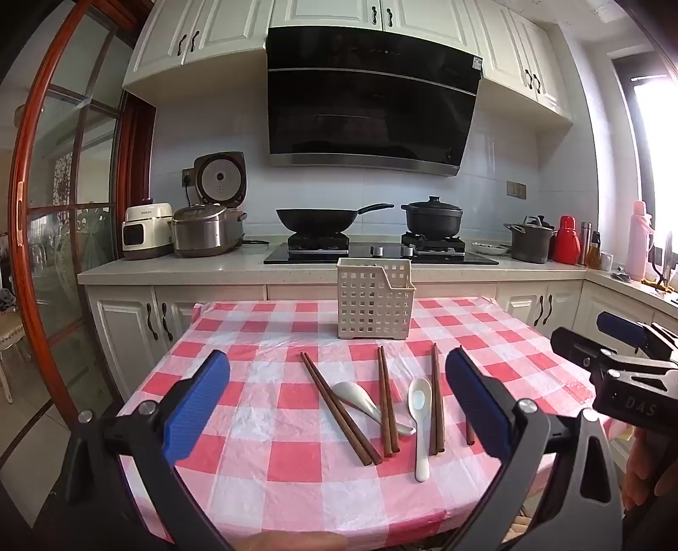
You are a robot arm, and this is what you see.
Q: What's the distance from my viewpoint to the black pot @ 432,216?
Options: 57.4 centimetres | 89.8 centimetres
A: 89.8 centimetres
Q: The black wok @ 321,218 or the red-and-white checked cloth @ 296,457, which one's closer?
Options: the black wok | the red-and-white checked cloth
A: the red-and-white checked cloth
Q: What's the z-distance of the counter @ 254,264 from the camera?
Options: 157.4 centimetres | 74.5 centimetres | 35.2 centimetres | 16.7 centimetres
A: 74.5 centimetres
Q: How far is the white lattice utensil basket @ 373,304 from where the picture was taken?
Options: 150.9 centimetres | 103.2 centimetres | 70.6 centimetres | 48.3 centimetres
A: 48.3 centimetres
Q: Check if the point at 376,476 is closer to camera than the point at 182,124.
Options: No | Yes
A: Yes
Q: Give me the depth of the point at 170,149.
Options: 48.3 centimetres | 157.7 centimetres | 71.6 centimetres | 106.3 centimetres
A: 106.3 centimetres
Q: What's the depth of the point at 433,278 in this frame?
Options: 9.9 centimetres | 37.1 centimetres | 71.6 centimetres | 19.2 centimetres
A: 71.6 centimetres
